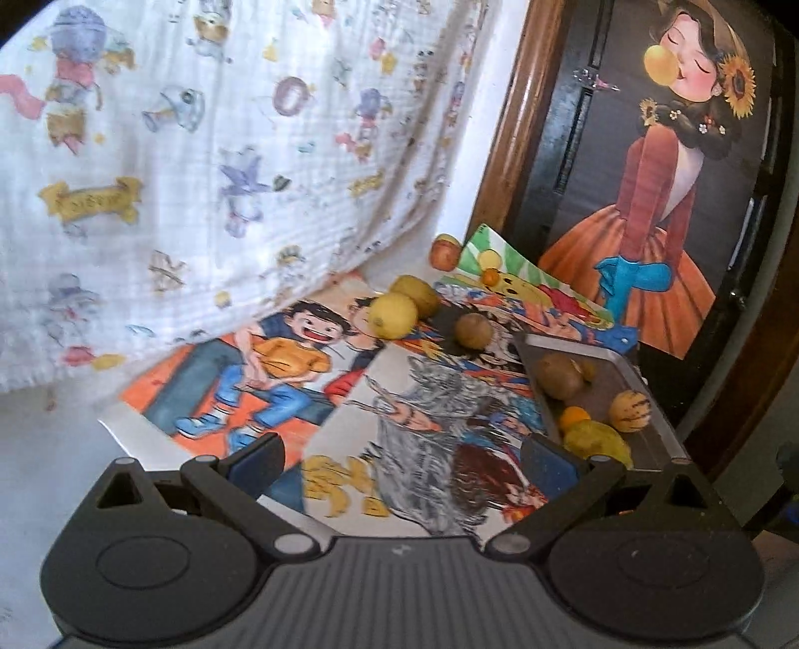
gripper aperture needed for the small round brown fruit at [473, 327] (cm)? Digits only.
Answer: 4.9
In three-dimensional space, how far apart are the small round brown fruit at [473, 327] and the metal tray at [653, 447] (cm)? Digits only.
Answer: 27.7
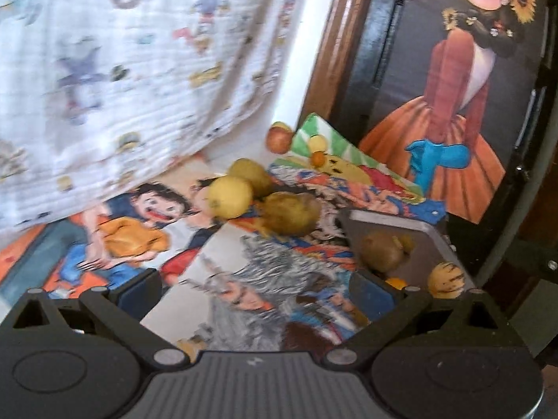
gripper aperture needed for the yellow fruit at [229, 195] (cm)? Digits only.
Answer: 5.6
